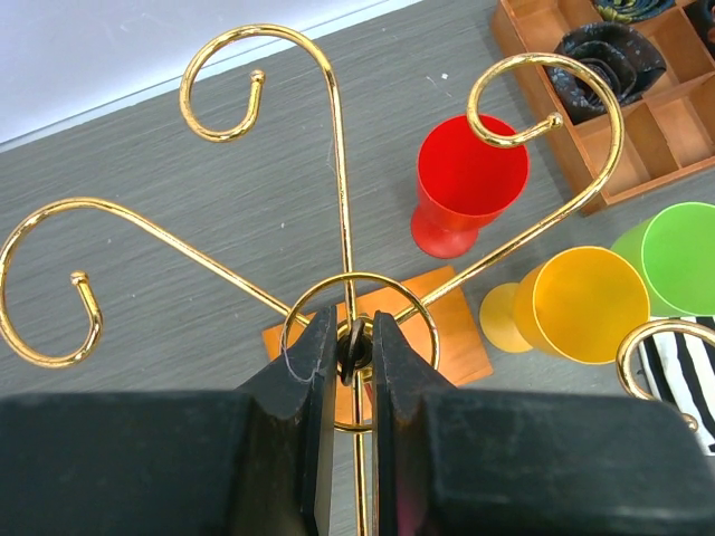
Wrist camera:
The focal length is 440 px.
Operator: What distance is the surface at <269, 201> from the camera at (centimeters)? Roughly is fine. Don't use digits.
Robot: fifty centimetres
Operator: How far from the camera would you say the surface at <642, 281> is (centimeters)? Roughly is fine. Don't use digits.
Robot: thirty-one centimetres
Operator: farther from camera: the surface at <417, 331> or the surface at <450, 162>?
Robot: the surface at <417, 331>
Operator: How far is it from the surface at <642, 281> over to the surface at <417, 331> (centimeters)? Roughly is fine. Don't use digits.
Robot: twenty-one centimetres
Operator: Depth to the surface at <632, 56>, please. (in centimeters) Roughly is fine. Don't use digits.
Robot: forty-four centimetres
